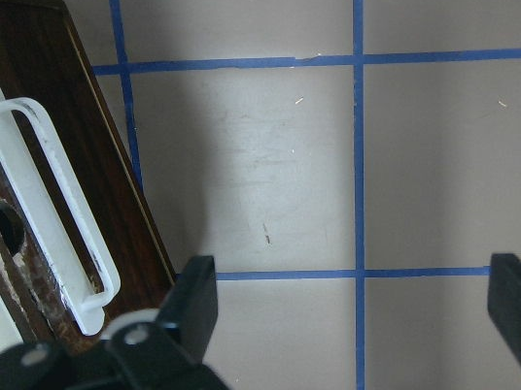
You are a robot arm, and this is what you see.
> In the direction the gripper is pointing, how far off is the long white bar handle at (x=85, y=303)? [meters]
0.159m
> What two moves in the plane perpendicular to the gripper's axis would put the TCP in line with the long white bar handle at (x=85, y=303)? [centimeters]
19.1cm to the left / 10.8cm down
